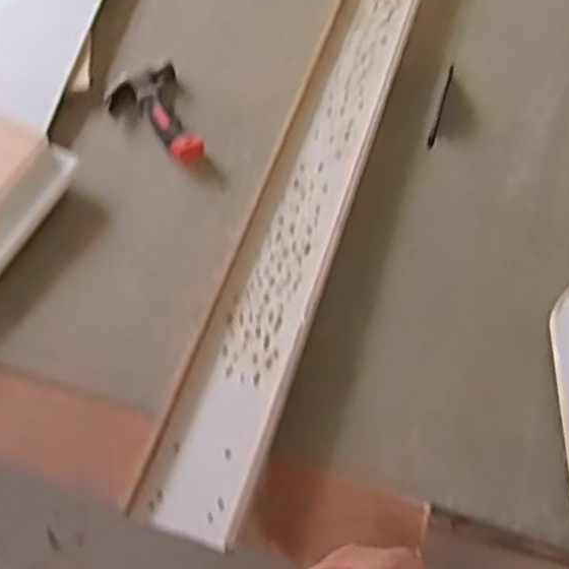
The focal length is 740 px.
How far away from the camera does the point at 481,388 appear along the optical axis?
0.782 meters

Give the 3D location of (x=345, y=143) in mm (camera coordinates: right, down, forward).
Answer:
(77, -176, 910)

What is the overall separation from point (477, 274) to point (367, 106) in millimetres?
269

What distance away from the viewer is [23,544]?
133.6 cm

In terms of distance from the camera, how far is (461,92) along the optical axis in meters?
0.967

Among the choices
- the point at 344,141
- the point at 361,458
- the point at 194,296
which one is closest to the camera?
the point at 361,458

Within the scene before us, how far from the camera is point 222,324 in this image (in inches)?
31.00

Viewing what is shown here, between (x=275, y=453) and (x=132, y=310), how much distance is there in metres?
0.219

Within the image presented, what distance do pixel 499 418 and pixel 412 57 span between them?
50.7cm

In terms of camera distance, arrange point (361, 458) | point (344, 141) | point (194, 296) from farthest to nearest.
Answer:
point (344, 141), point (194, 296), point (361, 458)

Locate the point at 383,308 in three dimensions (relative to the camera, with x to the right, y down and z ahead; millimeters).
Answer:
(109, 26, 812)

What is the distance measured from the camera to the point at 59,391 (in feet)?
2.505

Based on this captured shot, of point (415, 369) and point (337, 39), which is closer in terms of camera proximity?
point (415, 369)

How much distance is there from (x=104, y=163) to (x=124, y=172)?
29 millimetres

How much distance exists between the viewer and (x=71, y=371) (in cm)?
77.5

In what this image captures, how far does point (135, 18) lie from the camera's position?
3.290ft

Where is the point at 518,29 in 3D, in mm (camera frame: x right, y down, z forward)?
(338, -367, 1036)

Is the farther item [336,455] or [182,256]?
[182,256]

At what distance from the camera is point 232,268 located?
0.823 meters

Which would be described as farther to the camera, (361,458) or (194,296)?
(194,296)

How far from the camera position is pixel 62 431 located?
0.735 metres

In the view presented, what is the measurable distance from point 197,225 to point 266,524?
0.343 meters

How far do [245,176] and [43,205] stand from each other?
0.785ft
